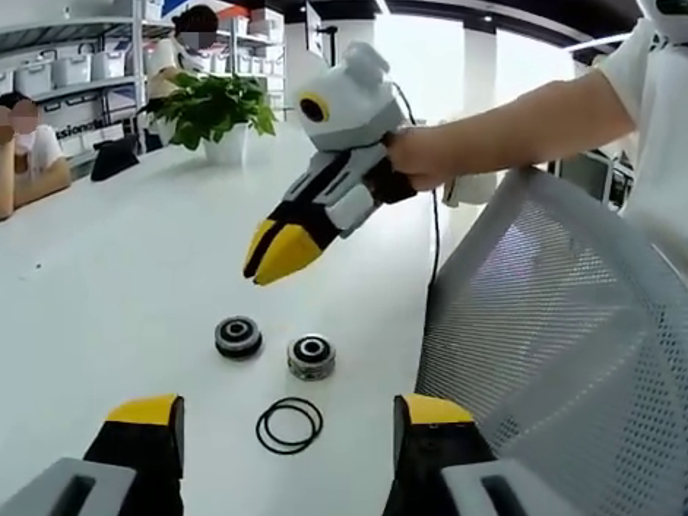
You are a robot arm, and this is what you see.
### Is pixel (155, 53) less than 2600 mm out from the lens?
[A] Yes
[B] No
[A]

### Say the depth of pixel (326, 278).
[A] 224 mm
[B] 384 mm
[B]

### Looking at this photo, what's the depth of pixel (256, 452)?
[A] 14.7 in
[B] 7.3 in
[B]

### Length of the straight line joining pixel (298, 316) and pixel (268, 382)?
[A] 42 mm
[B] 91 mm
[B]

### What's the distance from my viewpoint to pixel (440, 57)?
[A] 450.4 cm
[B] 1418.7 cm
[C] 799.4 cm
[A]

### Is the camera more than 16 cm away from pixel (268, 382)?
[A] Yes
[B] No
[A]

